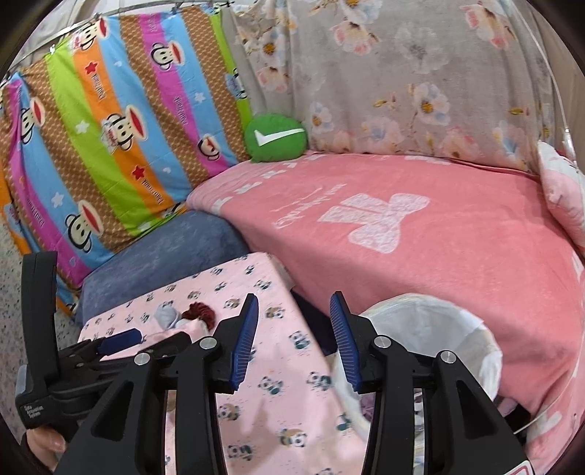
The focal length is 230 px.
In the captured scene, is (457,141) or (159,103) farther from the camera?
(159,103)

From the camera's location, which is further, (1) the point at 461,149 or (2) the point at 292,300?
(1) the point at 461,149

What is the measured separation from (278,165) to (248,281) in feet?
2.41

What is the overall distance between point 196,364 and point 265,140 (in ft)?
4.09

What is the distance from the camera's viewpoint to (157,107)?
0.73 metres

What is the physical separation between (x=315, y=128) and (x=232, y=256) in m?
0.78

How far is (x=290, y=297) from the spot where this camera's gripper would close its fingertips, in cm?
31.3

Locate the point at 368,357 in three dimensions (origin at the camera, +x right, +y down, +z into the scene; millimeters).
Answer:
(27, 41, 72)

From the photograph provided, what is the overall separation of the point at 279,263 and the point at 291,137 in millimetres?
822

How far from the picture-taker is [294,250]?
54.4 cm

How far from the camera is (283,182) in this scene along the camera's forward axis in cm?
84.9

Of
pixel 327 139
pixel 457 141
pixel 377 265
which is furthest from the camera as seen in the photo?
pixel 327 139

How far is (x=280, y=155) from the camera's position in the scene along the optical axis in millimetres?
1165

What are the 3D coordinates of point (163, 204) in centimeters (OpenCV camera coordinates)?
(-62.2, -20.1, 94.8)

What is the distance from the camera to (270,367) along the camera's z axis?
0.31 metres

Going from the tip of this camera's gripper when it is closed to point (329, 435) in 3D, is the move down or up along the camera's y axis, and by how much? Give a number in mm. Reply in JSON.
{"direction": "down", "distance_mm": 196}

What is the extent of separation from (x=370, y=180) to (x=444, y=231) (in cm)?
34.6

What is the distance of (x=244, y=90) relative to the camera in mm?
1049

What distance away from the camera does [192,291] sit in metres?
0.50

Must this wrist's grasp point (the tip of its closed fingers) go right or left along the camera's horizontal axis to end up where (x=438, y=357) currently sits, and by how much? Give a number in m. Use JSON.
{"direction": "right", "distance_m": 0.053}

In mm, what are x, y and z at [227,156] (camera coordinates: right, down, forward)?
(-362, -489, 1129)

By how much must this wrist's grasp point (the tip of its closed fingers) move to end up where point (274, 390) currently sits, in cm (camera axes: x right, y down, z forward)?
(-2.9, 16.8, 14.6)

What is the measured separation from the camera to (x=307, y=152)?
3.955 feet

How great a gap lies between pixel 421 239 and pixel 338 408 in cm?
34.4

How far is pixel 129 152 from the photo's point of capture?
725 millimetres

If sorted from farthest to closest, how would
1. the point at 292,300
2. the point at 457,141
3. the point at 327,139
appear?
the point at 327,139, the point at 457,141, the point at 292,300

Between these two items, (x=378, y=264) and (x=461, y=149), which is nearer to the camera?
(x=378, y=264)
